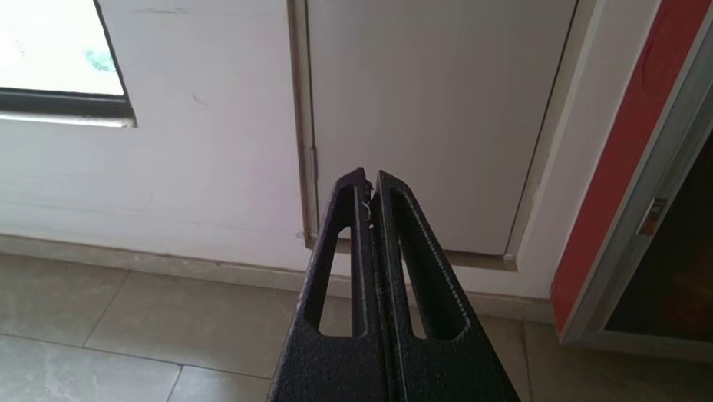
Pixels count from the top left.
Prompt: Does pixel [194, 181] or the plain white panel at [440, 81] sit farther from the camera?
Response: Pixel [194, 181]

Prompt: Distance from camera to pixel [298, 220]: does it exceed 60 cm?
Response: Yes

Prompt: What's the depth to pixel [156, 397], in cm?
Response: About 124 cm

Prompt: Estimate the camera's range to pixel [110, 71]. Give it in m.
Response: About 1.19 m

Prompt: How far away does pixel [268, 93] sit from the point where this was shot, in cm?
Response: About 108 cm

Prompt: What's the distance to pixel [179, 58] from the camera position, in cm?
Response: About 106 cm

